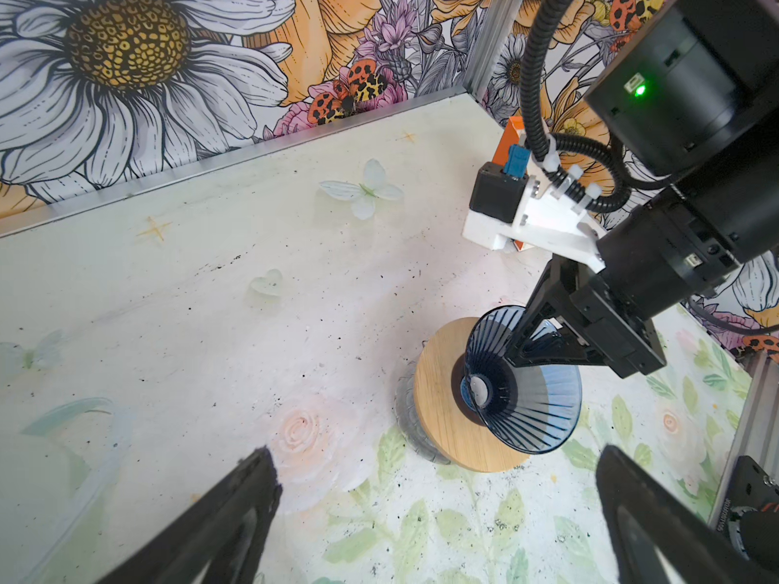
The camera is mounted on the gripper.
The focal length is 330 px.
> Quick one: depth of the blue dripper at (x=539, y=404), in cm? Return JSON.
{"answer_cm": 26.1}
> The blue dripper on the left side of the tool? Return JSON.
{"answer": false}
